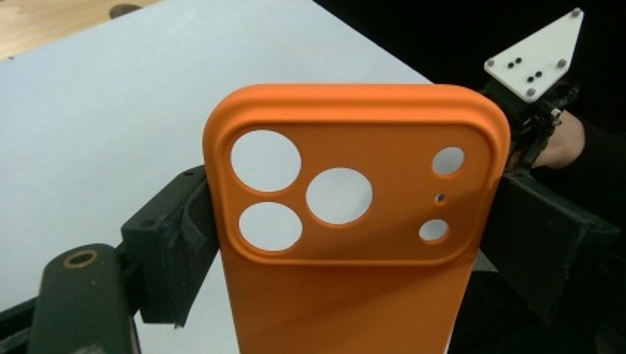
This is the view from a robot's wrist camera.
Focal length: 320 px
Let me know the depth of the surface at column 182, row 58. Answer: About 377 mm
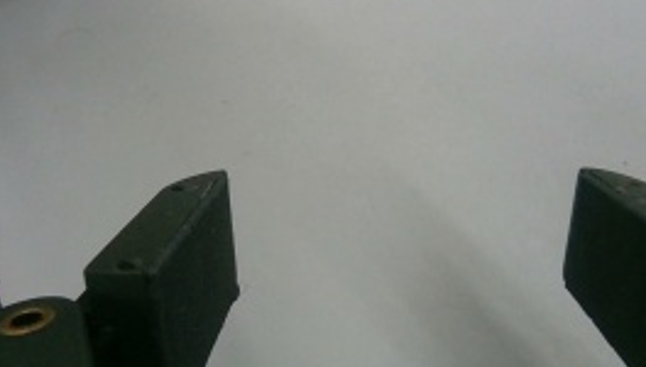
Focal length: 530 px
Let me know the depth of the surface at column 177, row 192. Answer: About 98 mm
